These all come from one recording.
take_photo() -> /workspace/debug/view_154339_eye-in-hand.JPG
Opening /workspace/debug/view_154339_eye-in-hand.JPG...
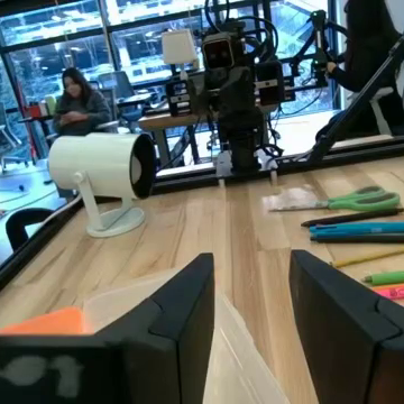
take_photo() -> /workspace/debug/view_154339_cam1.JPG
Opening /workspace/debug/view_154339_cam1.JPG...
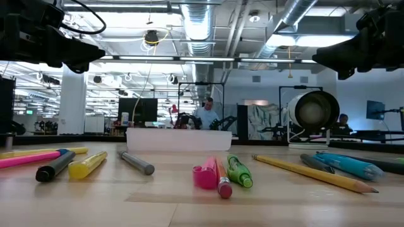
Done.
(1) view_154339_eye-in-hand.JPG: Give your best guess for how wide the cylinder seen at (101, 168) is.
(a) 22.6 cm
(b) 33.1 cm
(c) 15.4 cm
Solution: (c) 15.4 cm
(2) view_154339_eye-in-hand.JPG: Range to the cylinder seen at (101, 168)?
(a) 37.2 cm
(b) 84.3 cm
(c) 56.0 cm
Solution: (c) 56.0 cm
